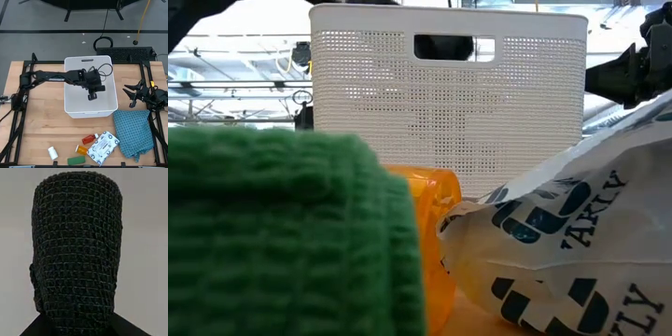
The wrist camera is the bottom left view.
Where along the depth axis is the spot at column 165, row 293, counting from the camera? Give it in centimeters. Approximately 21.2 centimeters.
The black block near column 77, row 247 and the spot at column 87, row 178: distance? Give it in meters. Estimated: 0.029 meters.
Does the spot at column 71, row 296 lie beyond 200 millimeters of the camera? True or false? false
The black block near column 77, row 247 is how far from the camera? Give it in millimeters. 90 millimeters or so.
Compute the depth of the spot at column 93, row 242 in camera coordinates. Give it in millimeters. Maybe 91 millimeters.
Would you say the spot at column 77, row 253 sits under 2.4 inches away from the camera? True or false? false
